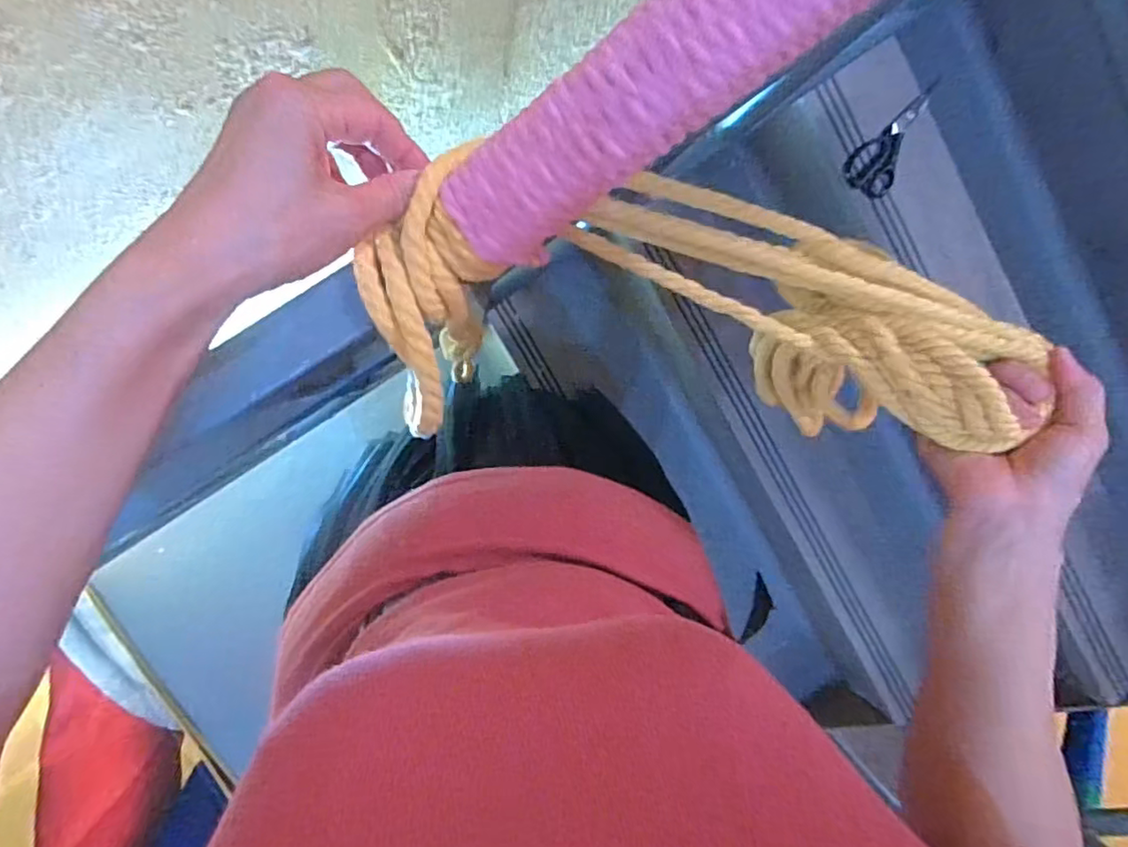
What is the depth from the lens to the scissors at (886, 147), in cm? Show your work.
Opposite edges: (937, 80), (868, 198)
Real size parallel to the image plane ≈ 18.4 cm
Size in pixels = √((937 − 868)² + (198 − 80)²) = 137 px
Focal length ≈ 610 px
Distance = focal length × real size ÷ size in pixels = 610 × 18.4 ÷ 137 = 81.9 cm
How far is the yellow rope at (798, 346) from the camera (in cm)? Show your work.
Opposite edges: (366, 311), (1037, 333)
Real size parallel to the image plane ≈ 43.8 cm
Size in pixels = √((1037 − 366)² + (333 − 311)²) = 671 px
Distance = focal length × real size ÷ size in pixels = 610 × 43.8 ÷ 671 = 39.8 cm
